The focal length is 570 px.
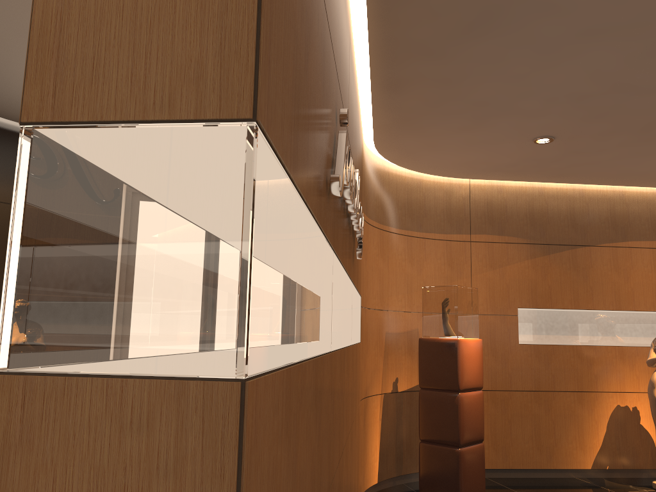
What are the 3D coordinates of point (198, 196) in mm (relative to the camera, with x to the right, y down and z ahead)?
(-205, -77, 896)

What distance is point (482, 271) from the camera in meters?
6.49

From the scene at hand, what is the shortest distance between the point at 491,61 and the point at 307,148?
106 inches

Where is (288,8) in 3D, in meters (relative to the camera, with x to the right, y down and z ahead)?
(-0.08, -0.49, 1.18)

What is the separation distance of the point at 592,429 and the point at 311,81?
6.17 metres

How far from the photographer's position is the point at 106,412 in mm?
852

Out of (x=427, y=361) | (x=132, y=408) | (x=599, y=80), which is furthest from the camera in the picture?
(x=427, y=361)

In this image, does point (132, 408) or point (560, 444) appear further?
point (560, 444)

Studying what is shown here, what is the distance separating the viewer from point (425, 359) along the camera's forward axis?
5.47 m

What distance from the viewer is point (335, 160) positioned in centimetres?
232

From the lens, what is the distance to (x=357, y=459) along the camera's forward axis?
15.0 feet

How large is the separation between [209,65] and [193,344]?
449 millimetres

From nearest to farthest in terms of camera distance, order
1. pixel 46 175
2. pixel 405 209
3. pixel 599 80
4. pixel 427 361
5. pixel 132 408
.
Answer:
pixel 132 408 < pixel 46 175 < pixel 599 80 < pixel 427 361 < pixel 405 209

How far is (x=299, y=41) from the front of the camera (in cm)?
133

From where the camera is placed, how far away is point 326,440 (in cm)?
202

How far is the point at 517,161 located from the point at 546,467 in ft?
11.0

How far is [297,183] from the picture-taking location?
4.31 feet

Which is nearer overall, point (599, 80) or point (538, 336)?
point (599, 80)

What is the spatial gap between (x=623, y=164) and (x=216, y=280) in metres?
6.03

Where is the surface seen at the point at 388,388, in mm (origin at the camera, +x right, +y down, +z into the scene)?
(615, 1449, 5773)

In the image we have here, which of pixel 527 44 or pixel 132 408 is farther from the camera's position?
pixel 527 44

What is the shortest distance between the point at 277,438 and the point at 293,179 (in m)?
0.54

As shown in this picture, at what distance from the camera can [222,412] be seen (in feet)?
2.74
